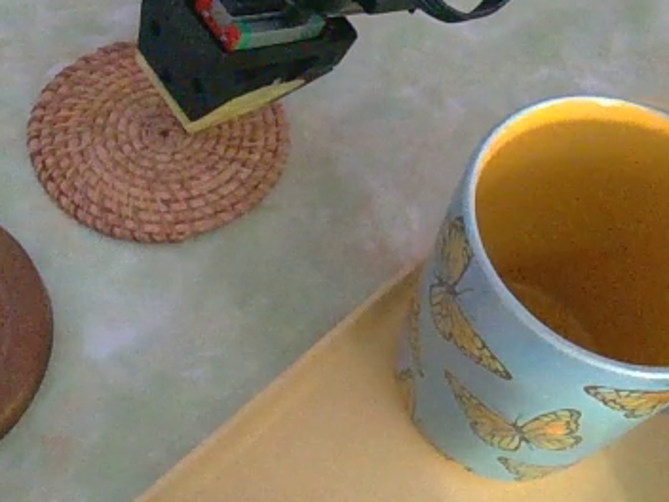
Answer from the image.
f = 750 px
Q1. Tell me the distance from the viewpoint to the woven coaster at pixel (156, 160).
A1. approx. 318 millimeters

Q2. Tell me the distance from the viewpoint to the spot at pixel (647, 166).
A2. approx. 218 millimeters

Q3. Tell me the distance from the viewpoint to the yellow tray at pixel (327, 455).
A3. approx. 263 millimeters

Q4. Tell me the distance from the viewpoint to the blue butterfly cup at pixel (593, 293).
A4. approx. 273 millimeters

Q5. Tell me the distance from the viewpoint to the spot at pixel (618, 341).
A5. approx. 267 millimeters

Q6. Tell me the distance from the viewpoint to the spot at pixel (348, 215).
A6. approx. 319 millimeters

